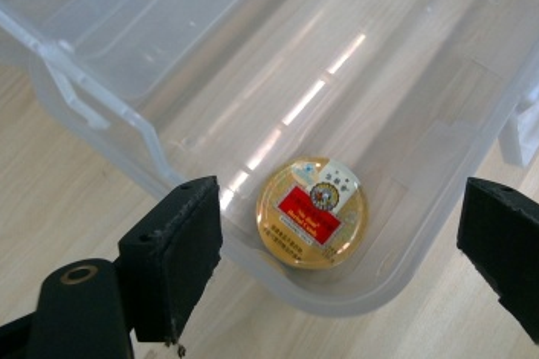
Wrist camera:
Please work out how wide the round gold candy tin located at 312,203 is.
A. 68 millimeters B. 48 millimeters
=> A.
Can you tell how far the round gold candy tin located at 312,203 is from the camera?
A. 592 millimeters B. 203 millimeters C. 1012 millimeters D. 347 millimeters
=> B.
